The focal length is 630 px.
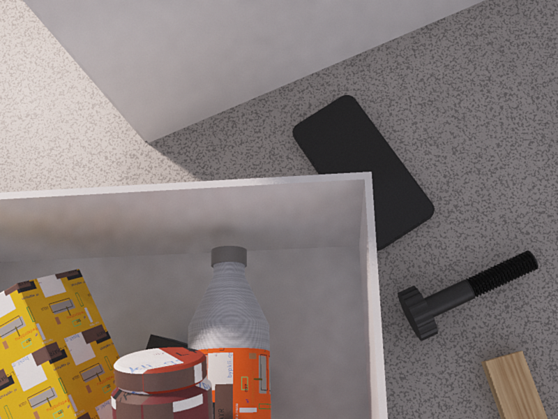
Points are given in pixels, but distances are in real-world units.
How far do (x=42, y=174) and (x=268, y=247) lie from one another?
10.34 inches

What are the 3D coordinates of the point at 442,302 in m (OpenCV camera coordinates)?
(0.147, 0.083, 0.572)

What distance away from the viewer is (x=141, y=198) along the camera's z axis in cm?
44.6

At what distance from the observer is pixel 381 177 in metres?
0.634

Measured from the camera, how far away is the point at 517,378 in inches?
22.13

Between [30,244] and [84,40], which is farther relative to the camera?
[30,244]

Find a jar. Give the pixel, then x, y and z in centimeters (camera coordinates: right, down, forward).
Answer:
(162, 385), at (-7.0, 10.6, 38.3)

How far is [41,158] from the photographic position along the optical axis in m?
0.688

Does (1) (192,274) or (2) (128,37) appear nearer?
(2) (128,37)

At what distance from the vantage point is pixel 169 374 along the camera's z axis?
384 millimetres

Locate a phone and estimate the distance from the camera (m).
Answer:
(363, 150), 0.643 m

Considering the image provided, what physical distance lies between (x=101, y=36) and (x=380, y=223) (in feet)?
1.011

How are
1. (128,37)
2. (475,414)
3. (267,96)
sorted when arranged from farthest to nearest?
(267,96)
(475,414)
(128,37)

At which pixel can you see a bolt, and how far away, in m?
(460, 293), 0.572 m

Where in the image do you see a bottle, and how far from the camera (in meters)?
[233,339], 0.477 meters

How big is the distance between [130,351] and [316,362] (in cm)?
18.2

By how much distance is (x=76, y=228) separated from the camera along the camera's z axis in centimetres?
52.7

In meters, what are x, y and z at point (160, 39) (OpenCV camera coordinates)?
(-0.097, -0.139, 0.519)

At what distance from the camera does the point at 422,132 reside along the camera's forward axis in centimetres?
65.0

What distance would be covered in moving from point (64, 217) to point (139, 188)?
96 millimetres

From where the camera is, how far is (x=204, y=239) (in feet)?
1.895
